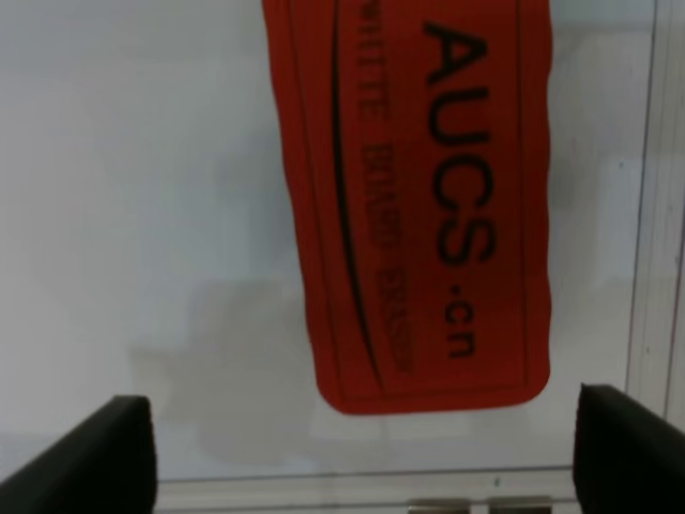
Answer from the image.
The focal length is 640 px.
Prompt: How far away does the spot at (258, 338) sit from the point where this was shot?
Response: About 0.185 m.

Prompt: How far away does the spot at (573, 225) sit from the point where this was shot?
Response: About 0.168 m.

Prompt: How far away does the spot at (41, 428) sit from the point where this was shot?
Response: About 0.201 m.

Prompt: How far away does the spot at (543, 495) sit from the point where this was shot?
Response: About 0.199 m.

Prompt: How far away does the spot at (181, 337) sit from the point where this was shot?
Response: About 0.186 m.

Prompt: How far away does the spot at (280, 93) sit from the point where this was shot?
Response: About 0.142 m.

